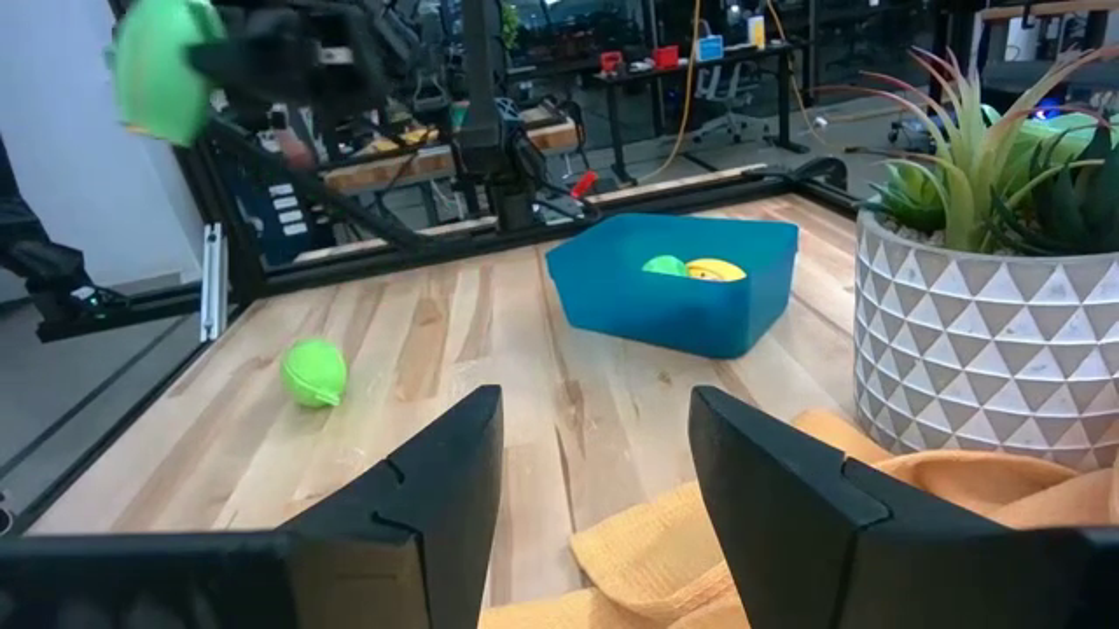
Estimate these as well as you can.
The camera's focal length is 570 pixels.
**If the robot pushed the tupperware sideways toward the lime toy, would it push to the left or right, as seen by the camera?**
Left

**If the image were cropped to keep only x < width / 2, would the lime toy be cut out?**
No

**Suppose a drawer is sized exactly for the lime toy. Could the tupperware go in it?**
No

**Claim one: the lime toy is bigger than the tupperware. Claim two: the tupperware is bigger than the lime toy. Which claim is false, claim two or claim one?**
Claim one

